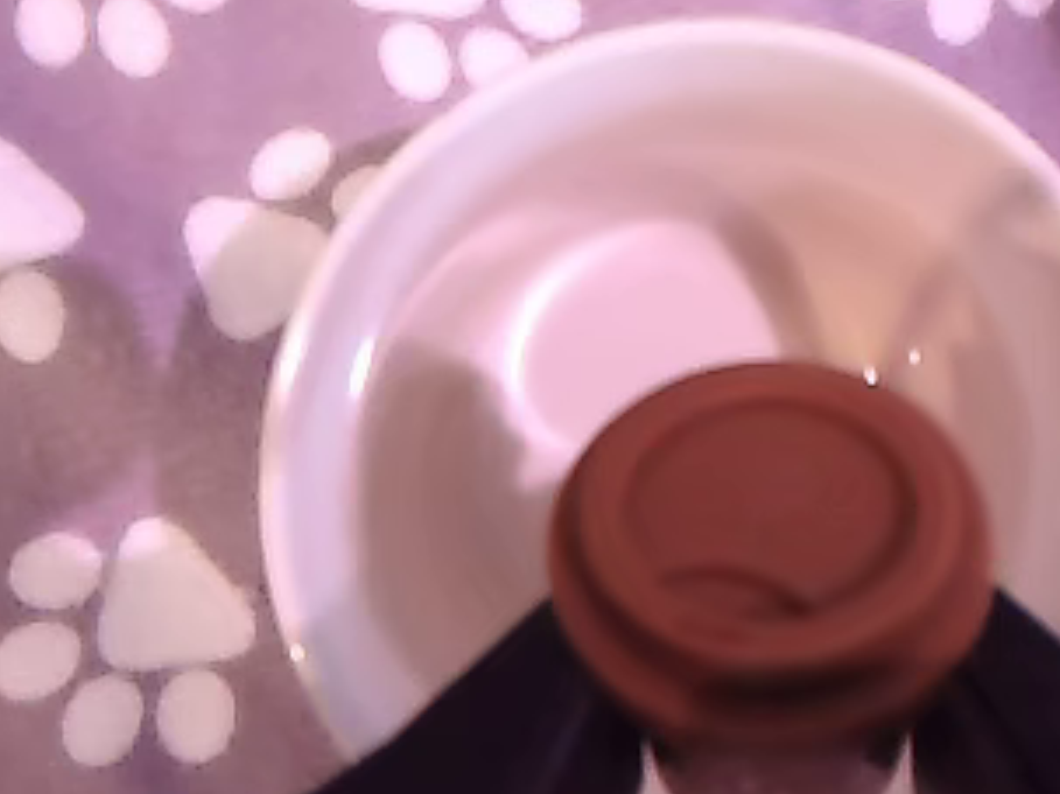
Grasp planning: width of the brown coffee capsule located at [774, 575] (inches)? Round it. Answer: 1 in.
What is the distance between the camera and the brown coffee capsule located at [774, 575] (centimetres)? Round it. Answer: 10 cm.
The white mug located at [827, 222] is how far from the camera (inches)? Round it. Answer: 7 in.
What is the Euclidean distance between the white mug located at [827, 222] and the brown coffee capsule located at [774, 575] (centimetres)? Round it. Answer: 8 cm.
